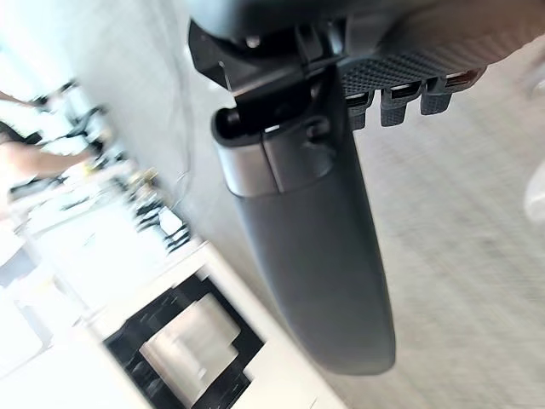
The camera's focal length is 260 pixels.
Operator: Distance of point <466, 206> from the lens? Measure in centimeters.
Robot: 62.9 cm
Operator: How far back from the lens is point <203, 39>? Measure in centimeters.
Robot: 4.9 cm
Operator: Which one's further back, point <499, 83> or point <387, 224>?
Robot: point <387, 224>
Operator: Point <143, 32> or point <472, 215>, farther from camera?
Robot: point <143, 32>
